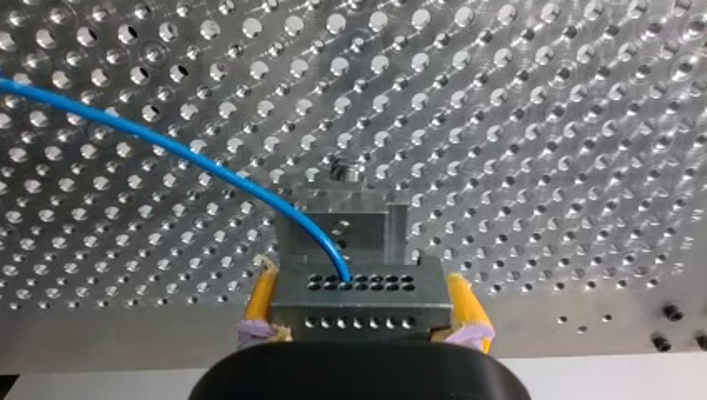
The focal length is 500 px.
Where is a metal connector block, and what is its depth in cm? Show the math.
Location: (359, 292)
Edge pixels: (274, 303), (449, 301)
Apparent span = √((449 - 274)² + (303 - 301)²) = 175 px
Real span ≈ 3.9 cm
Depth = focal length · real span / apparent span = 500 · 3.9 / 175 = 11.1 cm
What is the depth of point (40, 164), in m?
0.281
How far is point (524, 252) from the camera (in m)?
0.313
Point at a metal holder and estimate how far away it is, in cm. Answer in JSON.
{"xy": [342, 229], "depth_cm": 14.9}
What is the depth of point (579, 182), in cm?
28.6
